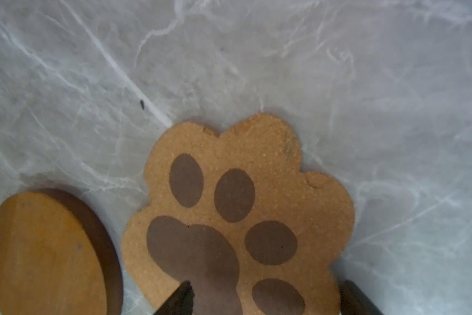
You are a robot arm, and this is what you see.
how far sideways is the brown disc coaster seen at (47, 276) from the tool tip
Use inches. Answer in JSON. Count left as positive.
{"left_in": 5.4}

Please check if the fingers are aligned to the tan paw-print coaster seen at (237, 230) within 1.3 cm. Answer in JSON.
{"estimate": false}

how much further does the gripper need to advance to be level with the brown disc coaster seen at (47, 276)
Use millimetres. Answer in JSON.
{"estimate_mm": 32}

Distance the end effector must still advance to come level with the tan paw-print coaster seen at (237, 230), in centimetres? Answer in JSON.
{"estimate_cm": 1.9}

